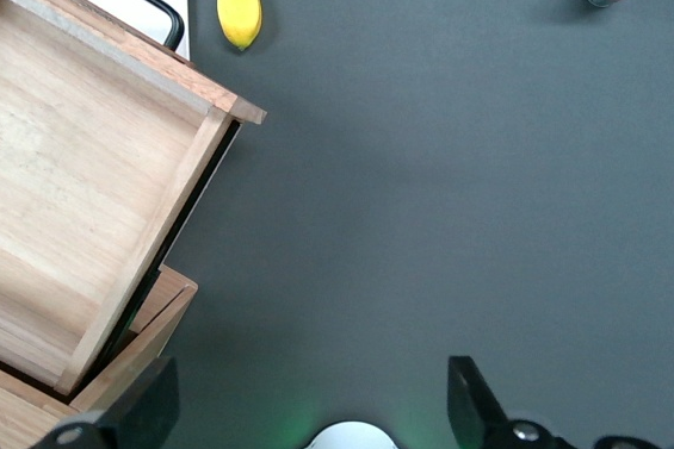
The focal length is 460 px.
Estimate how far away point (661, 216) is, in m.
0.670
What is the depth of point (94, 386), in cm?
40.1
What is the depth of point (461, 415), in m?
0.122
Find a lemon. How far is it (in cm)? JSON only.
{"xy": [240, 11], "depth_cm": 57.6}
